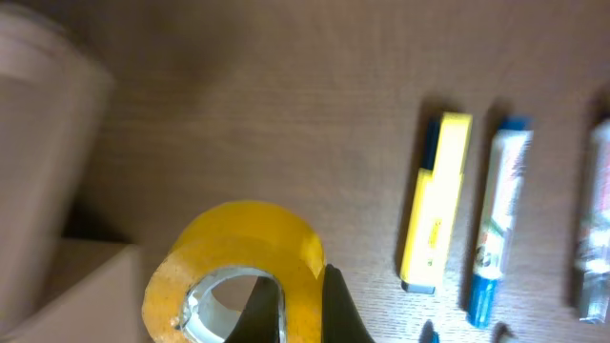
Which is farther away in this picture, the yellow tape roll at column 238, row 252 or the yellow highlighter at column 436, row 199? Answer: the yellow highlighter
